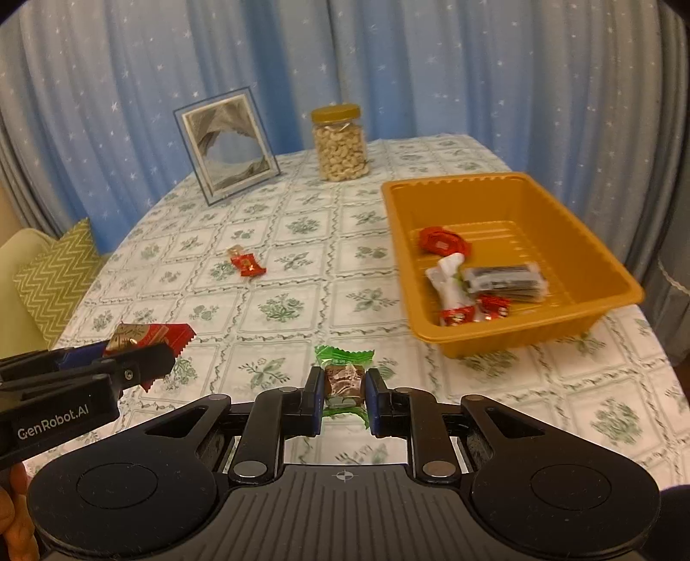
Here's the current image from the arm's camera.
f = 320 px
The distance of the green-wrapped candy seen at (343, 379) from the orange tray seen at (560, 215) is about 32.4 cm.
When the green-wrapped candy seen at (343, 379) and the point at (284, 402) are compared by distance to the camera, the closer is the point at (284, 402).
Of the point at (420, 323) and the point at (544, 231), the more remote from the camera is the point at (544, 231).
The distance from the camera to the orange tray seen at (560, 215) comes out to 29.9 cm.
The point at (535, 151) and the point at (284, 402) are 106.7 cm apart.
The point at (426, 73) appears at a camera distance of 67.9 cm.
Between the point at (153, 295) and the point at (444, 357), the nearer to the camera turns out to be the point at (444, 357).
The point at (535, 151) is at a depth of 80.6 cm.
